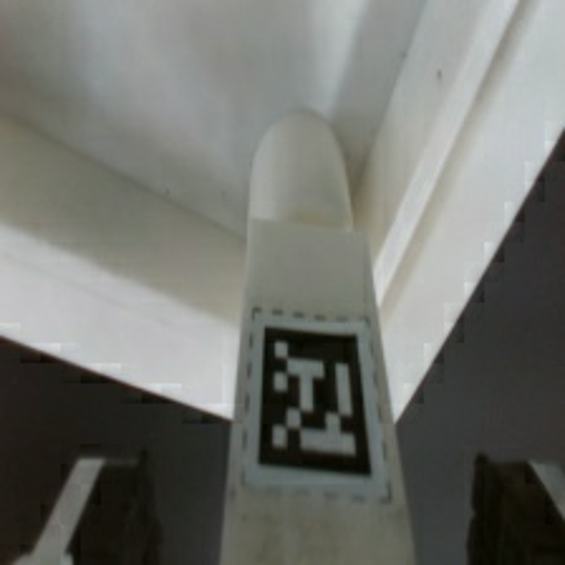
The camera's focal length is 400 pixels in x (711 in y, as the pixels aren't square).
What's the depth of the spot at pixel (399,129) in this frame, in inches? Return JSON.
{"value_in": 4.6}

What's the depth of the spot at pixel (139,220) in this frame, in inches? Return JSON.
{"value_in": 5.0}

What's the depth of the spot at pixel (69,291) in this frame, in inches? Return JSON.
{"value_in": 4.6}

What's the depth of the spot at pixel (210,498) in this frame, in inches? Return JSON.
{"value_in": 8.4}

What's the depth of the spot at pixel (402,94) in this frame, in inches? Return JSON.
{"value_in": 4.7}

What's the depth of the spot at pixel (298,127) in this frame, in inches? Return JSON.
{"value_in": 4.8}

